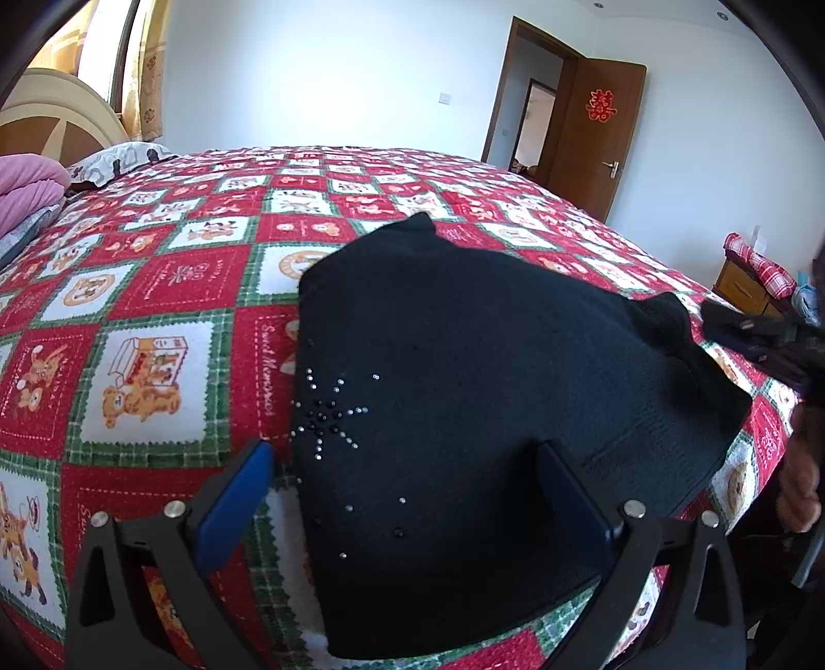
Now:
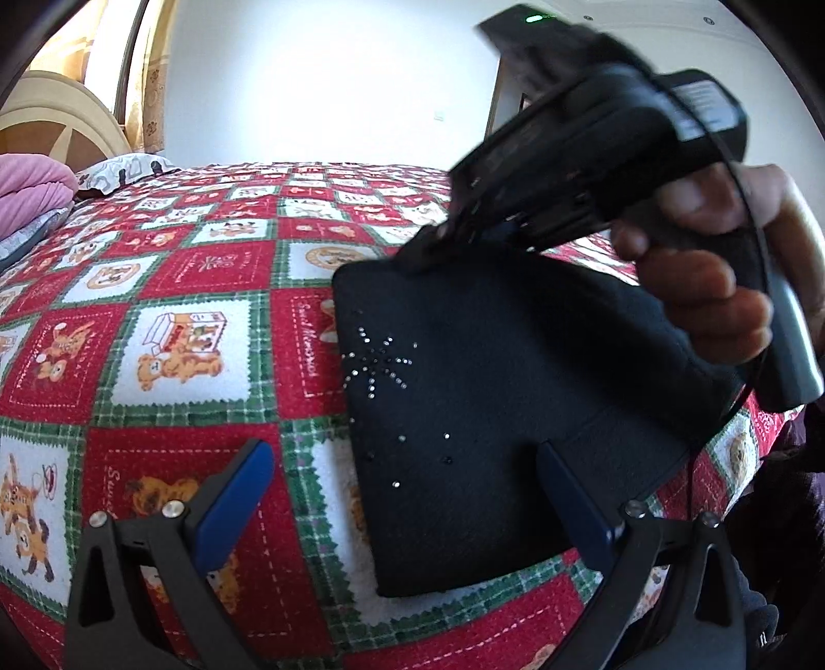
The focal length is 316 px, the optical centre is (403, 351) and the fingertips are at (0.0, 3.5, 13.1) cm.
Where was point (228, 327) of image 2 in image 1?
[188, 355]
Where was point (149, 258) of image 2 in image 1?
[124, 267]
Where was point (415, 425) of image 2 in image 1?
[367, 490]
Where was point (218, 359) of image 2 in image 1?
[176, 394]
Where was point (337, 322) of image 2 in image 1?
[297, 351]
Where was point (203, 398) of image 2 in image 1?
[162, 439]
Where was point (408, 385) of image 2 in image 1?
[360, 444]
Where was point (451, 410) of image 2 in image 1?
[414, 466]
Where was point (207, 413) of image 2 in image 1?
[164, 455]
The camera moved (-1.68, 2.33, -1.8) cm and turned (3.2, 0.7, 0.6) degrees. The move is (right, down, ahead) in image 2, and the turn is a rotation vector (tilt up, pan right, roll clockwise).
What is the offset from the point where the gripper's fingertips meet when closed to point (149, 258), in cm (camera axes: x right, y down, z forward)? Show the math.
In image 1: (124, 267)
Lens distortion: large, but it has little effect on this depth
Corrected for the turn = (124, 267) rotated by (-3.2, -0.7, -0.6) degrees = (120, 288)
Shift in y = 288 − 258 = 30 px
Pixels from centre = 288 − 351 = -63 px
Depth = (focal length × move down − pixels from centre × move ahead) ÷ shift = (316 × 2.33 − (-63) × (-1.8)) ÷ 30 = (736.28 − 113.4) ÷ 30 = 622.88 ÷ 30 = 20.8 cm
Right of the camera ≈ -23.0 cm
Down from the camera ≈ -8.5 cm
From the fingertips = (right, down, depth) − fingertips = (-23.0, -8.5, 20.8) − (0.0, 3.5, 13.1) = (-23.0, -12.0, 7.7) cm
Would closing now pinch that exact spot? no
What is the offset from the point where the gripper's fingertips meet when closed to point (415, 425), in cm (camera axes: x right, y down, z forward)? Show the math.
In image 1: (367, 490)
Lens distortion: too large to triangulate
Depth by eye ≈ 11.1 cm
Right of the camera = (x − centre x) × depth ÷ focal length = (415 − 403) × 11.1 ÷ 316 = 0.4 cm
Down from the camera = (y − centre y) × depth ÷ focal length = (425 − 351) × 11.1 ÷ 316 = 2.6 cm
From the fingertips = (right, down, depth) − fingertips = (0.4, 2.6, 11.1) − (0.0, 3.5, 13.1) = (0.4, -0.9, -2.0) cm
Would closing now pinch that exact spot? maybe
